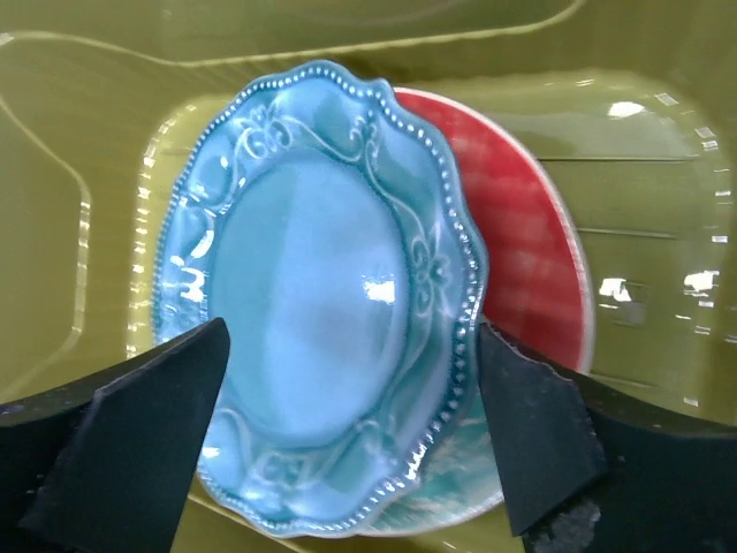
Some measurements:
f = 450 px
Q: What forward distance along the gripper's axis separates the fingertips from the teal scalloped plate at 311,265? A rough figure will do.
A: Looks like 4 centimetres.
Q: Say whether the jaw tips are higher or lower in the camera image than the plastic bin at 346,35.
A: In the camera image, the jaw tips appear lower than the plastic bin at 346,35.
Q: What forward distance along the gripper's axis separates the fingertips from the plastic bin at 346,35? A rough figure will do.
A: Looks like 13 centimetres.
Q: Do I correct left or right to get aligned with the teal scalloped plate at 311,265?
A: Pretty sure it's left.
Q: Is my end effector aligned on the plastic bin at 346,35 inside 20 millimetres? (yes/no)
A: No.
